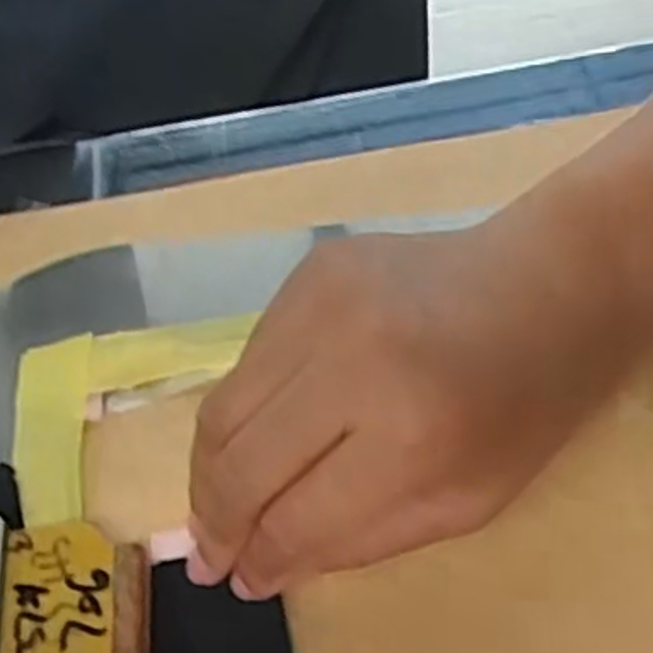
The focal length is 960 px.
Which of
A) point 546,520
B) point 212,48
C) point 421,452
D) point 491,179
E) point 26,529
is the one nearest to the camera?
point 421,452

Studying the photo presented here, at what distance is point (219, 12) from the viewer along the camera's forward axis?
1.556 ft

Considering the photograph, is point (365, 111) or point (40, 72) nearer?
point (365, 111)

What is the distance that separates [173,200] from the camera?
0.385 m

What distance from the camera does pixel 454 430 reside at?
22.9cm

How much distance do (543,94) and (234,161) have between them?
0.124 meters

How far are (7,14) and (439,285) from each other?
329mm

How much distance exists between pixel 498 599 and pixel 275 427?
8.0 centimetres

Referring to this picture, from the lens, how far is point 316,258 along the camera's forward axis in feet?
0.835

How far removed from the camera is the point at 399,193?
0.367m

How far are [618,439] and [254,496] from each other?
0.377 ft

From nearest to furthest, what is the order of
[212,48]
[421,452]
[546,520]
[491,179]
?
1. [421,452]
2. [546,520]
3. [491,179]
4. [212,48]

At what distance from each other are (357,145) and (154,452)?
146mm

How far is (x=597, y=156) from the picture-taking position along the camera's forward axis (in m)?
0.289

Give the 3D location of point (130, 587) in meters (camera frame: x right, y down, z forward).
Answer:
(-0.056, 0.076, 0.280)

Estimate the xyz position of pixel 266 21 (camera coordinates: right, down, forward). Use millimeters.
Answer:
(-25, -138, 467)

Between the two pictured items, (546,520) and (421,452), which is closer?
(421,452)

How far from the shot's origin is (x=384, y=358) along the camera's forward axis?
0.756ft

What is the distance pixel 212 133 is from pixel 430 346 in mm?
194

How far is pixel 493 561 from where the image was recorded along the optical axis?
26.6 cm

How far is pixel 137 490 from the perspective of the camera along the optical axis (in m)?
0.310

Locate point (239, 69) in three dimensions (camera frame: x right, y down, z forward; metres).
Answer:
(-0.036, -0.112, 0.448)

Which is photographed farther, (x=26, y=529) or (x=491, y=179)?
(x=491, y=179)
